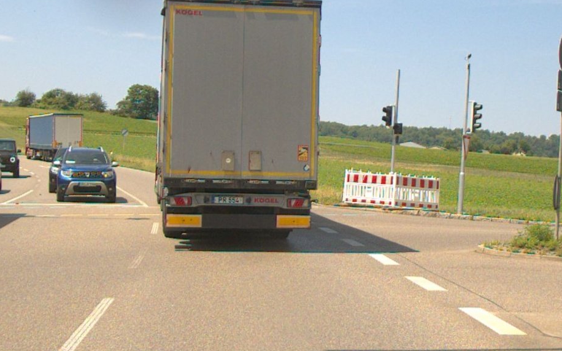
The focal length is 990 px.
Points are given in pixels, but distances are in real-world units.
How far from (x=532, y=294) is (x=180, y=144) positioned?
20.4ft

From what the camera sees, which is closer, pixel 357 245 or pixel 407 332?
pixel 407 332

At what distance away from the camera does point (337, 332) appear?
891cm

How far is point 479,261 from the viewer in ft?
51.2

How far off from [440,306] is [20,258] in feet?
23.1

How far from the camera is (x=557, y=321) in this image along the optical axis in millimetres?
9628

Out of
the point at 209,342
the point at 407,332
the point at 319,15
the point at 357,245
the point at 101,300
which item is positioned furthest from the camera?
the point at 357,245

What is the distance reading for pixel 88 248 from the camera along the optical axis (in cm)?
1646

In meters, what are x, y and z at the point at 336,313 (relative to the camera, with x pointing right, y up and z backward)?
(0.56, -1.32, -10.02)

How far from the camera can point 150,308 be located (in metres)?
10.1

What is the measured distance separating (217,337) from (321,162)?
7558mm

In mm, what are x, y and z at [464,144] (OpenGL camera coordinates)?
(5375, 860, -28866)

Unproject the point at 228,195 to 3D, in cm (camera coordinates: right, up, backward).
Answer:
(-101, -37, -1920)

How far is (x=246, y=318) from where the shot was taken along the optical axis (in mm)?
9585

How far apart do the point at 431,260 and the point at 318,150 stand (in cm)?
244

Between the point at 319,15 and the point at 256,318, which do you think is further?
the point at 319,15

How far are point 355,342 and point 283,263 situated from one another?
658 centimetres

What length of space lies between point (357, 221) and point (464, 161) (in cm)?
494

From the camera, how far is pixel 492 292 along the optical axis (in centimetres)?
1191

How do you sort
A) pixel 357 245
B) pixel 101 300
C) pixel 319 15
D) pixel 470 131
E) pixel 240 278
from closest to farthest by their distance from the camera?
pixel 101 300 → pixel 240 278 → pixel 319 15 → pixel 357 245 → pixel 470 131

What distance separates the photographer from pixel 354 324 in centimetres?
935

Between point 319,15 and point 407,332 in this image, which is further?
point 319,15

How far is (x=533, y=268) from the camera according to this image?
14775 millimetres
